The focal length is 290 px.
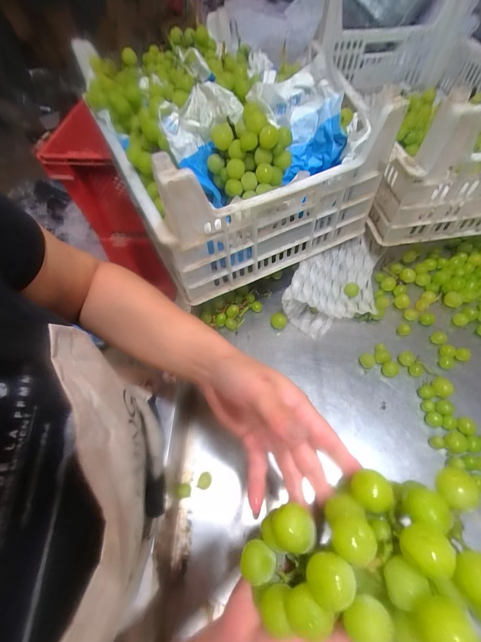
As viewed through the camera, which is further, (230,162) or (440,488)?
(230,162)

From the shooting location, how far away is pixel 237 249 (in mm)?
466

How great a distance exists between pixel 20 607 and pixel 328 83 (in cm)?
70.6

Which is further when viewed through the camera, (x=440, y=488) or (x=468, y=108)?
(x=468, y=108)

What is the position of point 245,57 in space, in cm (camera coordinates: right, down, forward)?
(1.1, -58.0, 64.6)

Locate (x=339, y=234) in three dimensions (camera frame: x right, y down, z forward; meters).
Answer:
(0.187, -0.163, 0.555)

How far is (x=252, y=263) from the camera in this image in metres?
0.507

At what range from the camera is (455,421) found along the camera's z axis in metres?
0.441

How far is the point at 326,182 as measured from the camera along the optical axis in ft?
1.454

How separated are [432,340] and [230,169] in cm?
45.0

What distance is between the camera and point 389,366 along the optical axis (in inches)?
19.42

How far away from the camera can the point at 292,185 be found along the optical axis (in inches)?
16.27

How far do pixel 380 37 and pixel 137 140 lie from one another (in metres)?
0.765

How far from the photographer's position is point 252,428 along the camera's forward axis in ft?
0.827

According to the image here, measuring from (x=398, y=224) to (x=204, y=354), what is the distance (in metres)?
0.448

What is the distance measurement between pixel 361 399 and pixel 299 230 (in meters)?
0.300

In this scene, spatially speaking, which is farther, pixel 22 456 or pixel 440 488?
pixel 440 488

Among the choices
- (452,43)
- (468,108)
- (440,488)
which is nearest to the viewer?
(440,488)

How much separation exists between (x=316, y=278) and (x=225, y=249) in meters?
0.192

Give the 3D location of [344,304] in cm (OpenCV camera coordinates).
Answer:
(20.0, -3.2, 56.4)

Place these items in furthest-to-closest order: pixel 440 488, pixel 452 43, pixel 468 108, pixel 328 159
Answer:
pixel 452 43 → pixel 328 159 → pixel 468 108 → pixel 440 488

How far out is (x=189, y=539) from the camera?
39.5cm

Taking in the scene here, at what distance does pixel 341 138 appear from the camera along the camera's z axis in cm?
48.8
